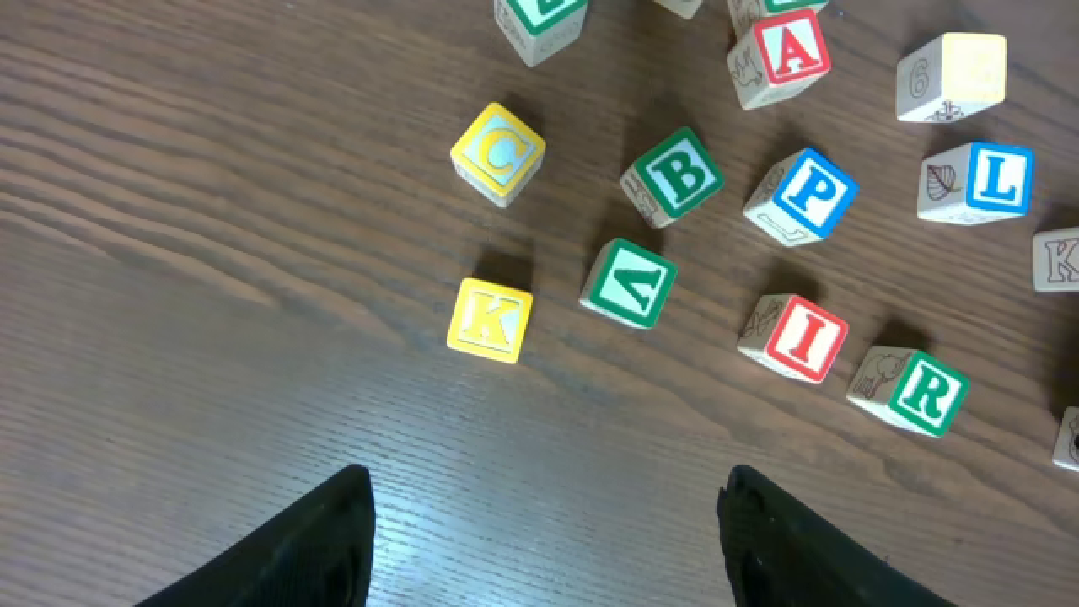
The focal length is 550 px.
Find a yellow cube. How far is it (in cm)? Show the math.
Position in the image: (493, 309)
Opposite edges: (453, 311), (525, 329)
Size in pixels = sqrt((525 - 453)^2 + (329 - 311)^2) = 74 px
Real size: about 3.0 cm
Distance = focal length * real size / size in pixels = 550 * 3.0 / 74 = 22.3 cm
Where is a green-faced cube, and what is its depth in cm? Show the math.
Position in the image: (631, 279)
Opposite edges: (594, 268), (665, 299)
Size in pixels = sqrt((665 - 594)^2 + (299 - 268)^2) = 77 px
Real size: about 3.3 cm
Distance = focal length * real size / size in pixels = 550 * 3.3 / 77 = 23.6 cm
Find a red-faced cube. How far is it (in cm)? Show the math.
Position in the image: (793, 339)
Opposite edges: (751, 315), (835, 358)
Size in pixels = sqrt((835 - 751)^2 + (358 - 315)^2) = 94 px
Real size: about 4.0 cm
Distance = focal length * real size / size in pixels = 550 * 4.0 / 94 = 23.4 cm
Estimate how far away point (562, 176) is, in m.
0.259
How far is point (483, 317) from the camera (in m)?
0.225
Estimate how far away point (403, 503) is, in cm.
25.2
